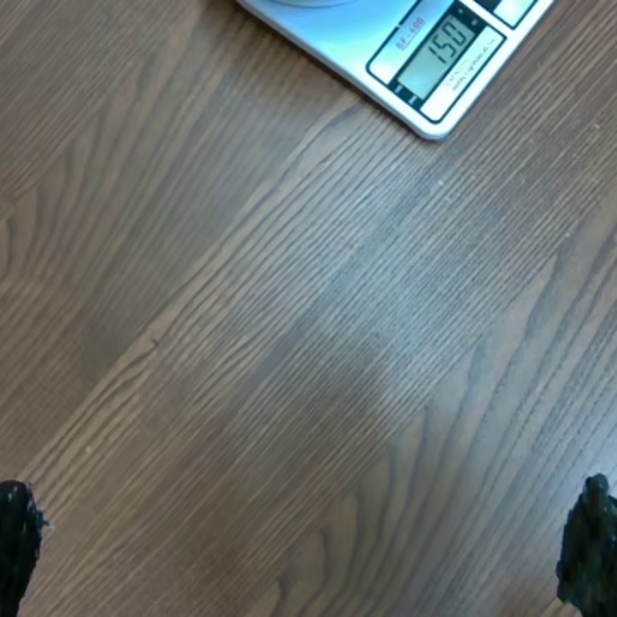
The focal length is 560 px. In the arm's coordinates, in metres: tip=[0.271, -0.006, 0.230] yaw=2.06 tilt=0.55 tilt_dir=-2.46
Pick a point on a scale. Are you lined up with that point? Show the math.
Scale: at (424, 50)
Spot straight below the gripper: (350, 400)
Offset right in the image ~ 0.044 m
Offset up in the image ~ 0.208 m
Image right, in the arm's axes = (cos(yaw), sin(yaw)) = (cos(2.06), sin(2.06)) = (-0.470, 0.883)
Image up, in the arm's axes = (-sin(yaw), cos(yaw)) = (-0.883, -0.470)
Move = offset right * image right + offset up * image up = 0.044 * (-0.470, 0.883) + 0.208 * (-0.883, -0.470) = (-0.204, -0.059) m
Goal = tip + move = (0.271, -0.006) + (-0.204, -0.059) = (0.067, -0.065) m
Length of the move = sqrt((-0.204)**2 + (-0.059)**2) = 0.212 m
Lined up (within 0.02 m)? 0.212 >= 0.02, so no
